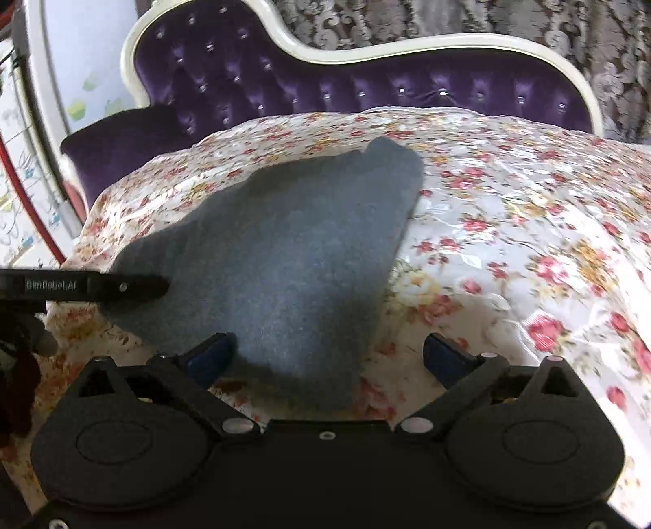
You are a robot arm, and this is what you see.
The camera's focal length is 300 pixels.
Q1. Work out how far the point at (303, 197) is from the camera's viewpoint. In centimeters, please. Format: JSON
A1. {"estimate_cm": 23.4}

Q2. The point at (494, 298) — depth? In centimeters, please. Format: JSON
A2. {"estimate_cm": 15.7}

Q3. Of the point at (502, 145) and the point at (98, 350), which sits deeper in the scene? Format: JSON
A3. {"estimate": "point at (502, 145)"}

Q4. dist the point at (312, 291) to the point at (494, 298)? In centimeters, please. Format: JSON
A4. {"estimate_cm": 10.5}

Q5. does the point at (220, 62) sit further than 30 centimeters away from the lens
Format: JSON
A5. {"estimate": true}

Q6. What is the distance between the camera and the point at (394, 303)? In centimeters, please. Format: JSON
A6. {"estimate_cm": 17.1}

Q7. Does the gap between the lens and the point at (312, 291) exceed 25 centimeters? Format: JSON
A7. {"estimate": false}

